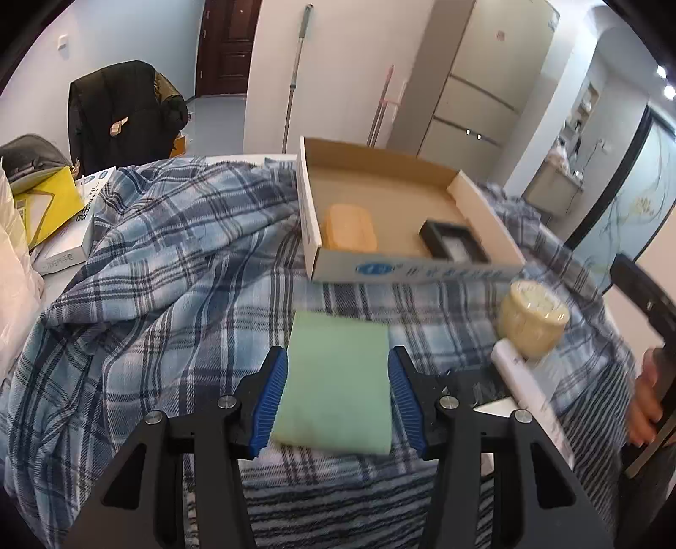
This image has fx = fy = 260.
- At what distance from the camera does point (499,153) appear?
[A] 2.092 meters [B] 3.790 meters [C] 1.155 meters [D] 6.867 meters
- [C]
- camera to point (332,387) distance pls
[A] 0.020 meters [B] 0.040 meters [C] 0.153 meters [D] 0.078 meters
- [C]
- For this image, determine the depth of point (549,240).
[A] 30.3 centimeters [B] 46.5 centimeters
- [A]
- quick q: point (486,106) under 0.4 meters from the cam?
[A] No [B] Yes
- [A]
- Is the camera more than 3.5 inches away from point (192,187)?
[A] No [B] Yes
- [B]
